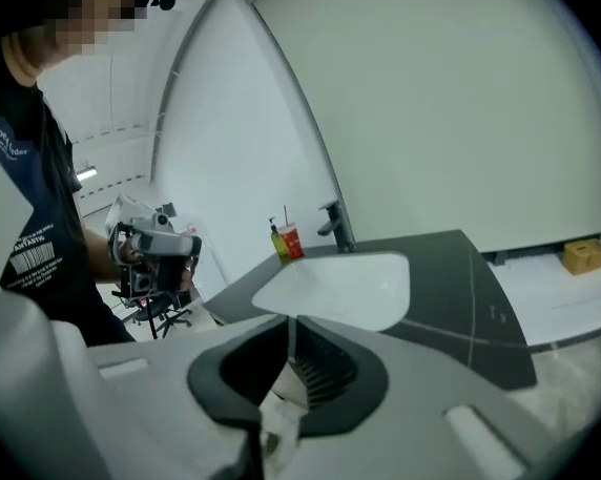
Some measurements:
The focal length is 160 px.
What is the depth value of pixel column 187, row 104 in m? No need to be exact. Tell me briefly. Seen from the camera, pixel column 187, row 104 lies at a depth of 1.0 m.
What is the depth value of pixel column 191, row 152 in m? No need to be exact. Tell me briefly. Seen from the camera, pixel column 191, row 152 lies at a depth of 1.2 m.
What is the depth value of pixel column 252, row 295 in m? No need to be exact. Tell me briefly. Seen from the camera, pixel column 252, row 295 lies at a depth of 0.5 m.
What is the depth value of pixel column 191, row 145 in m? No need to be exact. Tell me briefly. Seen from the camera, pixel column 191, row 145 lies at a depth of 1.2 m.
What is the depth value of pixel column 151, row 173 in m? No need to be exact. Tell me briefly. Seen from the camera, pixel column 151, row 173 lies at a depth of 2.4 m.
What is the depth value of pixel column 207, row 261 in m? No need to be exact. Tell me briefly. Seen from the camera, pixel column 207, row 261 lies at a depth of 1.7 m.
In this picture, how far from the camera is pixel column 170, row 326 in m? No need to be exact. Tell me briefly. Along the camera's viewing axis, pixel column 170, row 326 is 1.9 m out.
